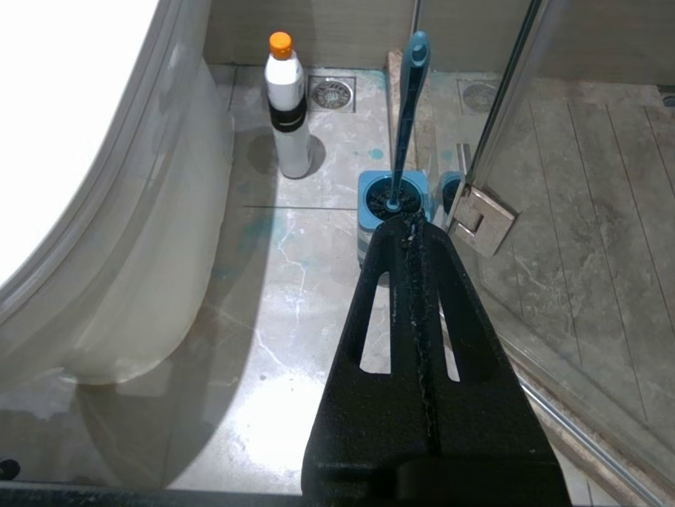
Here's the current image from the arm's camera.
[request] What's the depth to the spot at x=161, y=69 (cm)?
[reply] 41.5 centimeters
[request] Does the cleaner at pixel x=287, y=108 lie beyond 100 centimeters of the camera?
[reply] no
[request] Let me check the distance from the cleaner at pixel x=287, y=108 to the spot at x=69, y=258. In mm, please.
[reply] 438 millimeters
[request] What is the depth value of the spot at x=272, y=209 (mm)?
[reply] 803 millimeters
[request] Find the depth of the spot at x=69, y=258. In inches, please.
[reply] 13.4 inches
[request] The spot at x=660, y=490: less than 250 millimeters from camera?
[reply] no
